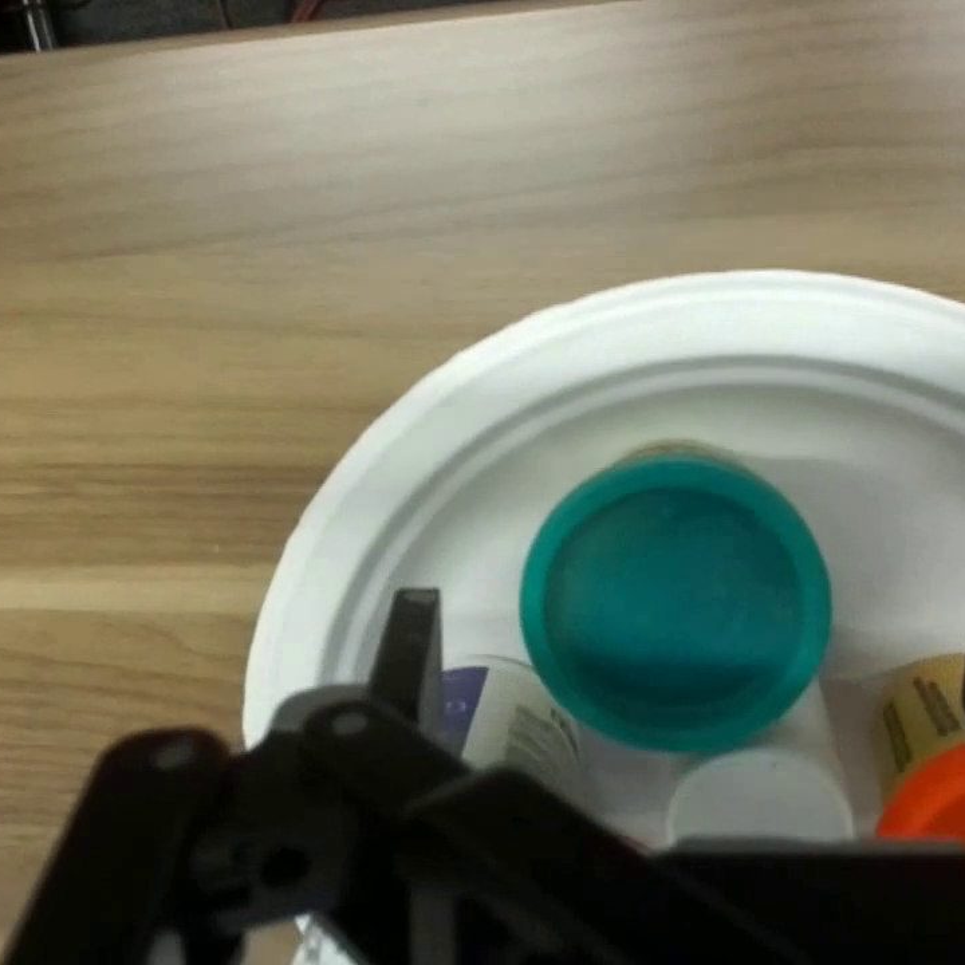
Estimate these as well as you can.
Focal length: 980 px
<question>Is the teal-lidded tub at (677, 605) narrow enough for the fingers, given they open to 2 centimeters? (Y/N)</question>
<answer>N</answer>
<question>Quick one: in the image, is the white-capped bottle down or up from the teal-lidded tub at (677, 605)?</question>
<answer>down</answer>
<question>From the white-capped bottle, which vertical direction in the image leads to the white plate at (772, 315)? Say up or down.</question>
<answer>up</answer>
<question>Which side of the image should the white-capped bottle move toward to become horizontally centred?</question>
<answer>left</answer>
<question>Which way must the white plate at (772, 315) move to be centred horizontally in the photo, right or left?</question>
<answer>left</answer>
